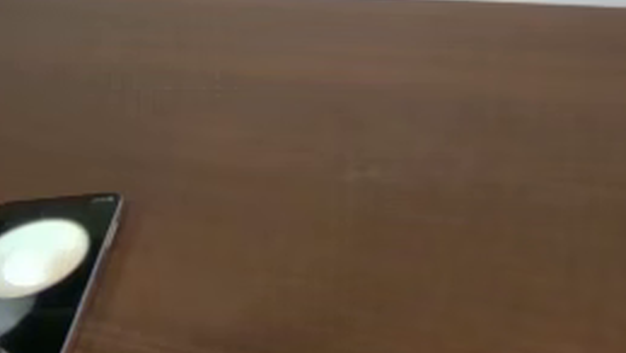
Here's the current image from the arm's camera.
[request] How far back from the spot at (88, 330) is the spot at (547, 134) along the optical axis? No need to be exact.
[reply] 81 mm
[request] How far back from the spot at (600, 177) is the spot at (172, 95) along the optical axis? No need to be exact.
[reply] 135 mm
[request] How far back from the spot at (223, 247) is the spot at (409, 68) along the optical axis? No need to be exact.
[reply] 130 mm
[request] I want to know how far the spot at (409, 68) is from the spot at (547, 134). No need to be exact.
[reply] 121 mm
[request] What's the depth of the spot at (402, 88) in this frame? No need to be exact.
[reply] 513 mm
[request] Compute the norm of the vector from the spot at (223, 247) to the spot at (172, 95). No need to be exact.
[reply] 175 mm
[request] Judging from the image, how far is the spot at (402, 88) from the spot at (600, 177)? No need to be exact.
[reply] 152 mm
